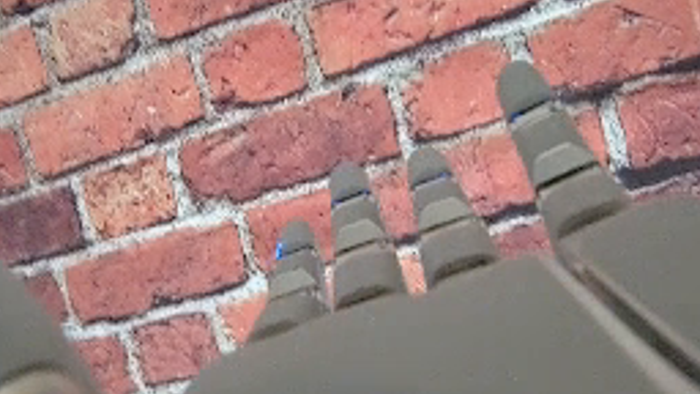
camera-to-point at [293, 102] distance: 50.5 cm
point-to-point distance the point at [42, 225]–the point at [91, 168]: 7.4 cm
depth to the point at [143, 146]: 52.2 cm
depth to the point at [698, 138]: 48.5 cm
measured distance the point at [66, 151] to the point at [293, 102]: 21.7 cm
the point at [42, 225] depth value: 54.4 cm
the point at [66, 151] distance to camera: 52.9 cm
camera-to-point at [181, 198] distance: 52.6 cm
